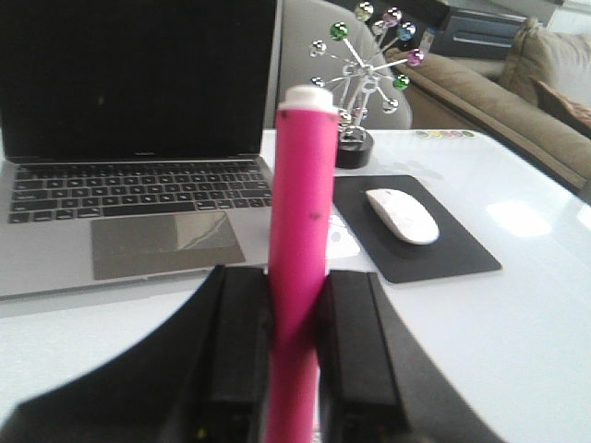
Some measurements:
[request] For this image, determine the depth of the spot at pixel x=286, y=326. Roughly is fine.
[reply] 11 cm.
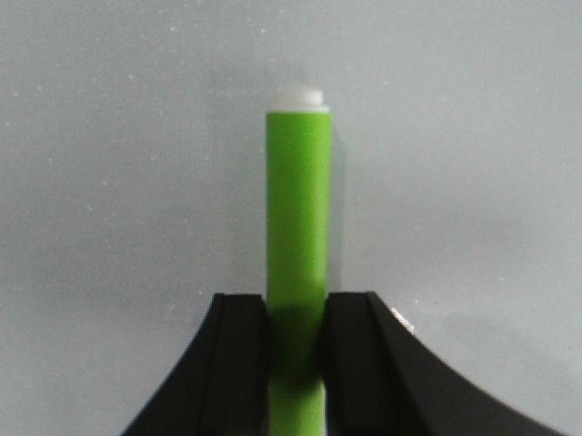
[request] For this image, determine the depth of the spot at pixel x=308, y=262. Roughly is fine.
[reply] 10 cm.
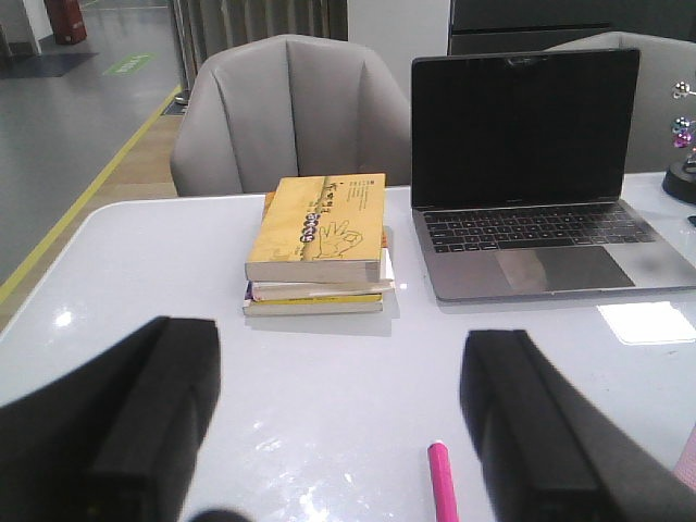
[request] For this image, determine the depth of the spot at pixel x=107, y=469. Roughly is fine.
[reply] 7 cm.
